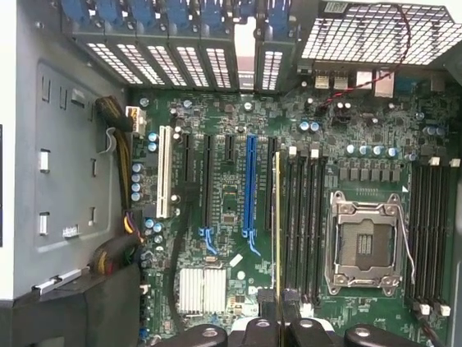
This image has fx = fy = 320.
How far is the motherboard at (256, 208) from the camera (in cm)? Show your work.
Real size ~ 31.5 cm
Edges: (134, 208), (453, 210)
Apparent size = sqrt((453 - 134)**2 + (210 - 208)**2) = 319 px
Depth = focal length * real size / apparent size = 320 * 31.5 / 319 = 31.6 cm
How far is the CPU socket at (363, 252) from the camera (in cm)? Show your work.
Real size ~ 8.3 cm
Edges: (363, 287), (365, 202)
Apparent size = sqrt((365 - 363)**2 + (287 - 202)**2) = 85 px
Depth = focal length * real size / apparent size = 320 * 8.3 / 85 = 31.2 cm
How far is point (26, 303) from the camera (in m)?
0.176
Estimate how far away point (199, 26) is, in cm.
20.2
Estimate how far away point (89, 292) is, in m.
0.207
